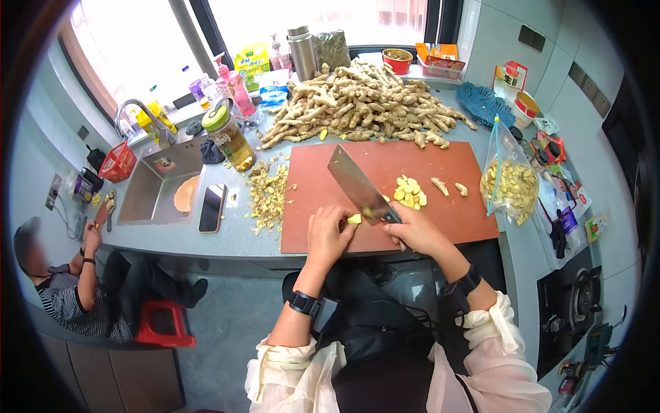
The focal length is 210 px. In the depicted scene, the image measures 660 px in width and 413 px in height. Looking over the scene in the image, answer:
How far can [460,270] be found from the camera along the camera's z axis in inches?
11.77

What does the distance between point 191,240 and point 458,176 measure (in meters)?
0.755

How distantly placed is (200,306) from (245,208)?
117.3 centimetres

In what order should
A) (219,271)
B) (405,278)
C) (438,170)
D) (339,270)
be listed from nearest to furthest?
(438,170)
(339,270)
(405,278)
(219,271)

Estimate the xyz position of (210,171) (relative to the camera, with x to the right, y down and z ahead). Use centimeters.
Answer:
(-39.2, -9.8, 60.3)

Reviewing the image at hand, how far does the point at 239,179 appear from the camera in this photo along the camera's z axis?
57.2 cm

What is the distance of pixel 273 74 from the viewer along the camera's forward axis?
0.681 meters

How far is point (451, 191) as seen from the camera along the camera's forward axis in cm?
46.0

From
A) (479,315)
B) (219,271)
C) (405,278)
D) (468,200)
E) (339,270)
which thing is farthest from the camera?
(219,271)

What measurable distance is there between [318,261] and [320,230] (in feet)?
0.195

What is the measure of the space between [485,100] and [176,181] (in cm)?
153.5

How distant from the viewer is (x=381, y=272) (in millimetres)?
1077

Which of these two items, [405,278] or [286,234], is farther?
[405,278]

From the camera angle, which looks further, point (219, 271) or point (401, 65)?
point (219, 271)

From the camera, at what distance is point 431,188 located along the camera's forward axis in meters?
0.469

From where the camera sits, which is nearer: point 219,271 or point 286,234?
point 286,234

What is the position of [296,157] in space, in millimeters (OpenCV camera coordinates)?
(-96, -122, 567)

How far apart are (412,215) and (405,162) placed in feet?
0.696

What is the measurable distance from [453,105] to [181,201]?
4.075 feet

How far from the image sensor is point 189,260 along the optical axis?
1.235 meters

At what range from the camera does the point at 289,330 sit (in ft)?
1.048

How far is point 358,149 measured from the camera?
554 millimetres

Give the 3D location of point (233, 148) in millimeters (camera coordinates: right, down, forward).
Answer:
(-257, -141, 499)
